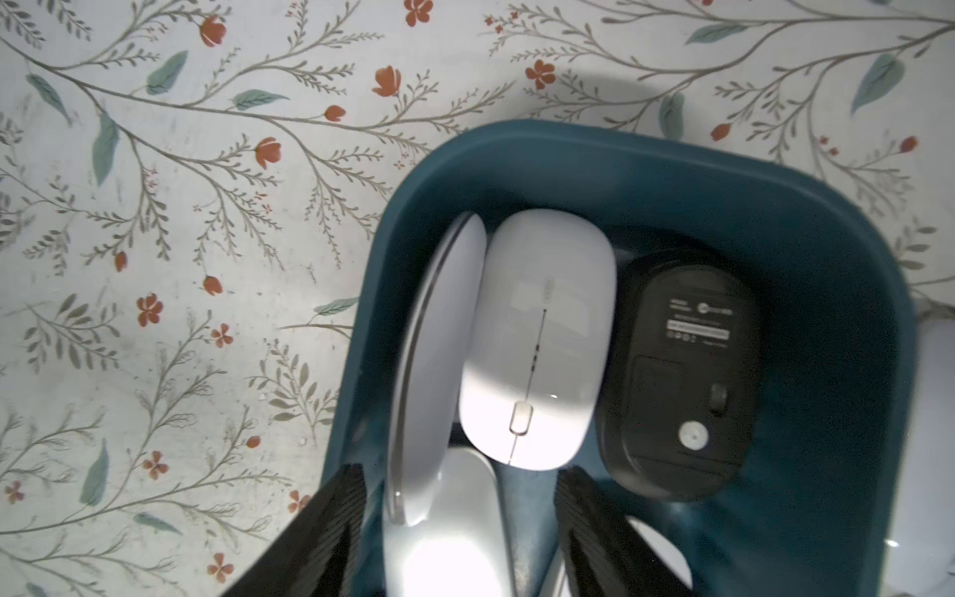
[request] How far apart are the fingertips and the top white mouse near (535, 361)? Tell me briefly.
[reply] About 0.053 metres from the top white mouse near (535, 361).
